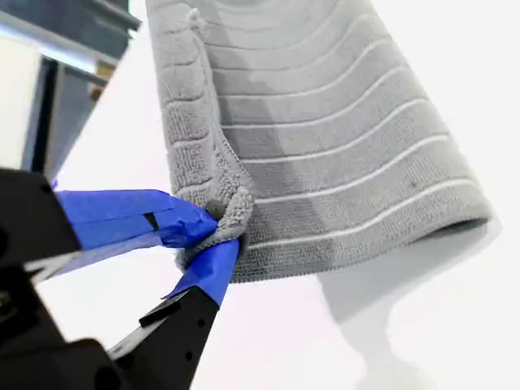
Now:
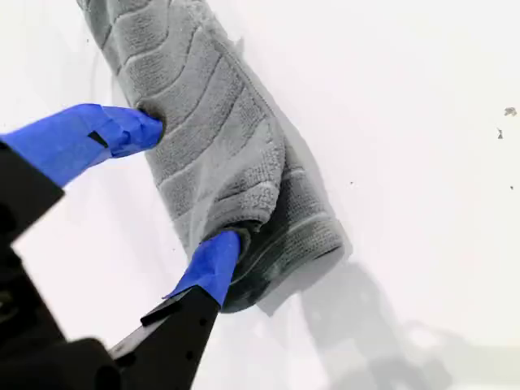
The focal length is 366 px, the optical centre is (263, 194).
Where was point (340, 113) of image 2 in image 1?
[483, 104]
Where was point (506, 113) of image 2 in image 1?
out of view
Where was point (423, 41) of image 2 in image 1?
out of view
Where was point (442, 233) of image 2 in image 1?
out of view
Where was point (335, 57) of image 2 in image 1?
[491, 46]
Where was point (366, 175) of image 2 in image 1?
[496, 175]
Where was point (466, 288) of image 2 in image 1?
out of view
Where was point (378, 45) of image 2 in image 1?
out of view
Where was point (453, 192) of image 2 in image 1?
out of view
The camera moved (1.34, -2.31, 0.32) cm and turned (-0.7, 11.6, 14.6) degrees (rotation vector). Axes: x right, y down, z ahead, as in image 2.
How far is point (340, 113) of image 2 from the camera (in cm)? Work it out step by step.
Same point in image 1: (483, 104)
Lens distortion: small
Without the rotation = (483, 104) rotated by (0.7, -11.6, -14.6) degrees = (366, 68)
Shift in y = 68 − 113 = -45 px
Pixels from centre = 68 − 194 = -126 px
Depth = (focal length × move down − pixels from centre × move ahead) ÷ shift = (366 × (-2.31) − (-126) × 0.32) ÷ (-45) = (-845.46 − (-40.32)) ÷ (-45) = -805.14 ÷ (-45) = 17.9 cm
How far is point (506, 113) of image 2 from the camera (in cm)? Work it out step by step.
Same point in image 1: out of view, so can't triangulate
Depth by eye ≈ 14.0 cm
